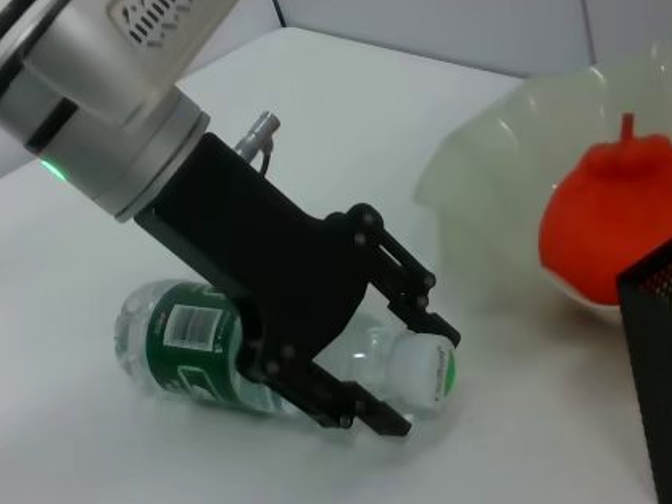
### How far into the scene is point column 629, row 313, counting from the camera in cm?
31.7

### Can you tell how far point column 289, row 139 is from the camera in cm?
74.0

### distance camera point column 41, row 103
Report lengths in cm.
31.7

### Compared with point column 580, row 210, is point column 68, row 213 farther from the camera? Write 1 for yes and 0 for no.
1

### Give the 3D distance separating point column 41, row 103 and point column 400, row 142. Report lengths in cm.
39.3

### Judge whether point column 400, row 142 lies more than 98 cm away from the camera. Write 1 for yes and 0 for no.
0

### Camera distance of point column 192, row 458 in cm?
47.1

